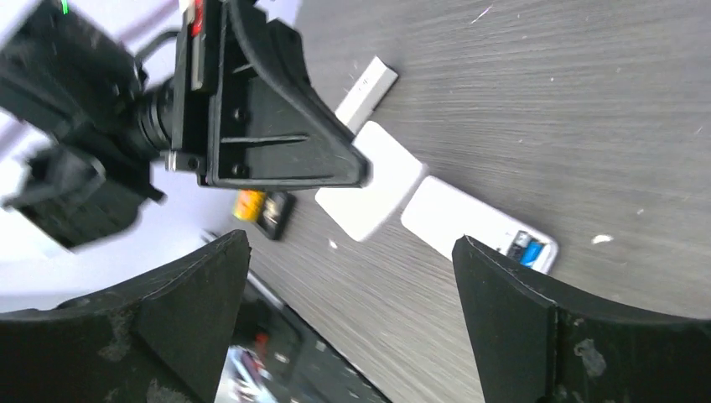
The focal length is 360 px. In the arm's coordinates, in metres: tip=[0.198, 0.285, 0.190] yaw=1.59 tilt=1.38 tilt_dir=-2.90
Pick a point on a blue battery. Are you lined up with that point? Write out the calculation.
Blue battery: at (534, 248)
Spot straight below the gripper: (539, 290)
Error right in the image ≈ 0.008 m
Error up in the image ≈ 0.028 m
Image right, in the arm's axes = (cos(yaw), sin(yaw)) = (cos(1.59), sin(1.59)) = (-0.019, 1.000)
Image up, in the arm's axes = (-sin(yaw), cos(yaw)) = (-1.000, -0.019)
Move = error right × image right + error up × image up = 0.008 × (-0.019, 1.000) + 0.028 × (-1.000, -0.019) = (-0.028, 0.007) m
Goal = tip + move = (0.198, 0.285) + (-0.028, 0.007) = (0.170, 0.292) m
Distance to move = √((-0.028)² + 0.007²) = 0.029 m
Lined up (within 0.02 m)? 0.029 ≥ 0.02, so no
